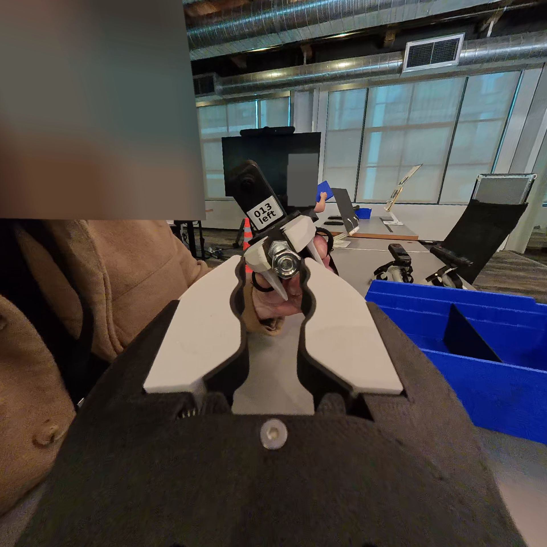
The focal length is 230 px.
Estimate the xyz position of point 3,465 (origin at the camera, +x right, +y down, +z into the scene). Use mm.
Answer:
(-221, 157, 188)

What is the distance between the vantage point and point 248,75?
12.776 feet

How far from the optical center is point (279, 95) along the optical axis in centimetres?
437.9

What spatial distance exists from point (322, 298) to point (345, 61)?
15.819 ft

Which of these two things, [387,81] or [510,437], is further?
[387,81]

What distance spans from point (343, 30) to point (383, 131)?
2164 millimetres

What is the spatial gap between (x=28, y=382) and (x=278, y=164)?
13.395 ft

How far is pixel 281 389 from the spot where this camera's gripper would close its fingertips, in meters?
0.25

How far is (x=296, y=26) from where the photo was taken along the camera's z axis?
2570 mm

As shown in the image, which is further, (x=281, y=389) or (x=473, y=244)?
(x=473, y=244)

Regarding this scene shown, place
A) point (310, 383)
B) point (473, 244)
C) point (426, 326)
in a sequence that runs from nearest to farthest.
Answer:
point (310, 383)
point (426, 326)
point (473, 244)

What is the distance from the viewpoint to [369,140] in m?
4.43

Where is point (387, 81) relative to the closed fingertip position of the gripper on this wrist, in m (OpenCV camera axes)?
(1.975, -3.323, 3.838)

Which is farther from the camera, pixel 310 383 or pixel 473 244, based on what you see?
pixel 473 244

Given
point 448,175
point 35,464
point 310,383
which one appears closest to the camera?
point 310,383

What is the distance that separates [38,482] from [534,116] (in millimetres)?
6003

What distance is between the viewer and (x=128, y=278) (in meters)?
0.28

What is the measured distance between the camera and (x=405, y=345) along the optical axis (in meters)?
0.08

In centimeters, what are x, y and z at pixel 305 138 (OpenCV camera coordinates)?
(50.7, -211.2, 360.0)

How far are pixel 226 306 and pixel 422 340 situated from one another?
46.9 centimetres

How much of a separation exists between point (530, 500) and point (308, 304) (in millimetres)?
314

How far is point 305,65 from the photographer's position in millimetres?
3647

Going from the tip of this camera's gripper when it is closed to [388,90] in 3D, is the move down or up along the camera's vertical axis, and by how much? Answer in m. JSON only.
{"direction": "up", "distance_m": 3.262}

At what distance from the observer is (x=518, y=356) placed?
394 mm

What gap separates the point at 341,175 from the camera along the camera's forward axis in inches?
186.70

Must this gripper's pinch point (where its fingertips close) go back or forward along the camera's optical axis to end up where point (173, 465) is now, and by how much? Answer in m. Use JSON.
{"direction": "back", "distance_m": 0.099}

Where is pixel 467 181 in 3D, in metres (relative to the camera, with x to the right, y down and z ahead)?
(3.577, -1.692, 4.240)
